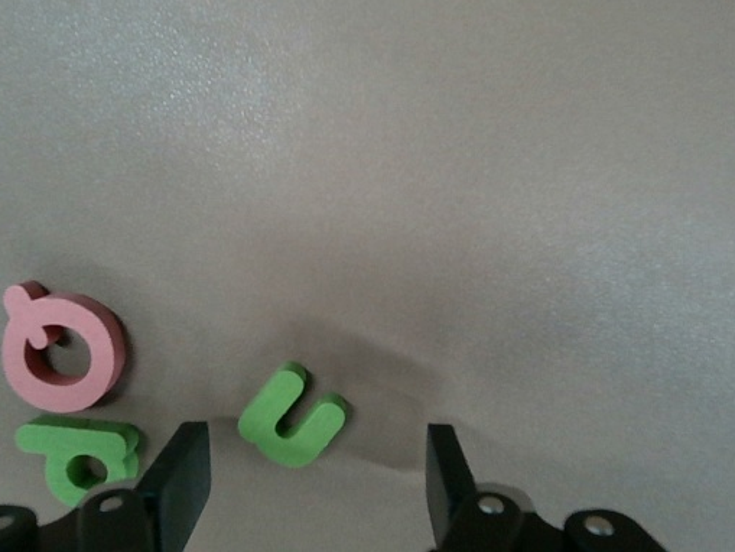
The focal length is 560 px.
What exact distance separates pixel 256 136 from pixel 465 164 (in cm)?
5.7

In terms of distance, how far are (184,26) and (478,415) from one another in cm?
13.5

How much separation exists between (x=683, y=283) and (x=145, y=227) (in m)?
0.15

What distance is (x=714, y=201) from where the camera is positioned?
0.502 feet

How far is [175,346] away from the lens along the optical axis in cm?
15.9

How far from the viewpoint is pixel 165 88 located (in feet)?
0.48

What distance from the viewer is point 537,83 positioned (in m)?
0.15

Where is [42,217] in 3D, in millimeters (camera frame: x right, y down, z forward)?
(-91, -16, 153)

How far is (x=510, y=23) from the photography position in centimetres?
14.5

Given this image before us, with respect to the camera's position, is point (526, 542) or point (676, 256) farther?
point (676, 256)

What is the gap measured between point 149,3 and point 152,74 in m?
0.02

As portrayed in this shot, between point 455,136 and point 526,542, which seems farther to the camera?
point 455,136

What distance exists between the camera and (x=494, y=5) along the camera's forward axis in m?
0.14

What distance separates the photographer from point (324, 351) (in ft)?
0.52

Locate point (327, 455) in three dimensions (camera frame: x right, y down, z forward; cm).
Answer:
(-1.2, 5.2, 16.5)

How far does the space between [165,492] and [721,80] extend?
6.76 inches

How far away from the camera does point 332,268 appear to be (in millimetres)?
156

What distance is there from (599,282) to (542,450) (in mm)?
51

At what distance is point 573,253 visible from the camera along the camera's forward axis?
0.509ft

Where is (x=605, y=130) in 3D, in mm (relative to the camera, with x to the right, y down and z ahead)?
(64, -39, 150)

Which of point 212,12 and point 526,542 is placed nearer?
point 526,542
